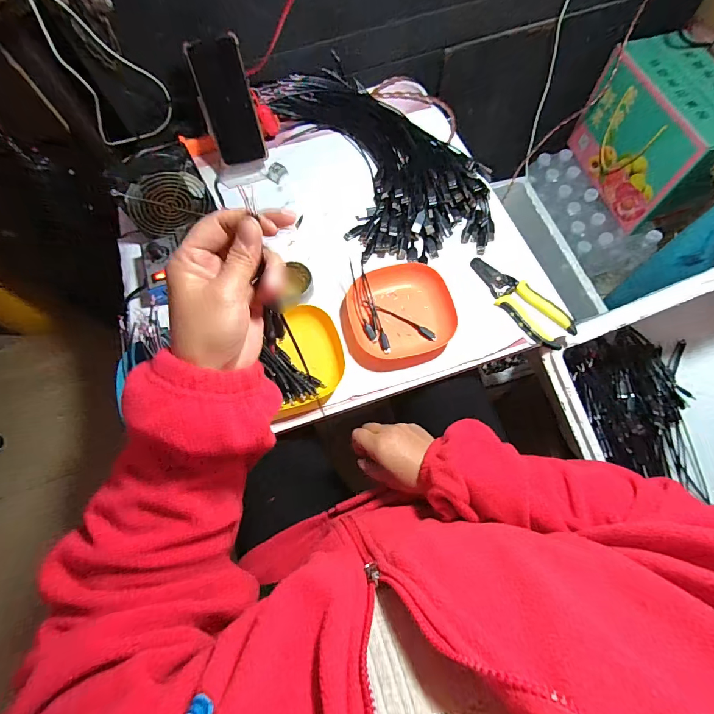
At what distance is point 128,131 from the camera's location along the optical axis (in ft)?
2.14

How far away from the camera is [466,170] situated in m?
0.58

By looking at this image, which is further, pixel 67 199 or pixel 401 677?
pixel 67 199

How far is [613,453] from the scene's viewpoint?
1.883 ft

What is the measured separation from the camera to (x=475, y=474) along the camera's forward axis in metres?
0.38

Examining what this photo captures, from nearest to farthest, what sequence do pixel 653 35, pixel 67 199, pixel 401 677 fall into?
pixel 401 677 < pixel 67 199 < pixel 653 35

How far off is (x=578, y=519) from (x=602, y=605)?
0.15m

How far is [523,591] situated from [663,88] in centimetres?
96.7

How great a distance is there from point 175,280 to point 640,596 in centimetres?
34.6

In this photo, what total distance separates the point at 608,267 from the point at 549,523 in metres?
0.85

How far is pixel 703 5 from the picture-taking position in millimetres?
763

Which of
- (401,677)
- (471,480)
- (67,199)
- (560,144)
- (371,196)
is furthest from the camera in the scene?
(560,144)

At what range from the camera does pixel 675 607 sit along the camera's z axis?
0.20 m

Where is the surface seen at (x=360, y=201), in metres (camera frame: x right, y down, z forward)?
(0.006, -0.254, 0.615)

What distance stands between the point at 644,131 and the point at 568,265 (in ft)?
0.96

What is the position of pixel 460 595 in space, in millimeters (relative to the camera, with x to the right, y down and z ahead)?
(64, 146, 230)

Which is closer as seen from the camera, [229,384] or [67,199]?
[229,384]

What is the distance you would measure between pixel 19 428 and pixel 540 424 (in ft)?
5.58

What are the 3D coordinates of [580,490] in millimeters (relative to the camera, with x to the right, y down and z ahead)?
(214, 127, 359)

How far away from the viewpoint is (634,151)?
0.81 metres

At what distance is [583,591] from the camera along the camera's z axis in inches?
8.98

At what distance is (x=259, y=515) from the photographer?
490 millimetres

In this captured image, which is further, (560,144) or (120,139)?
(560,144)
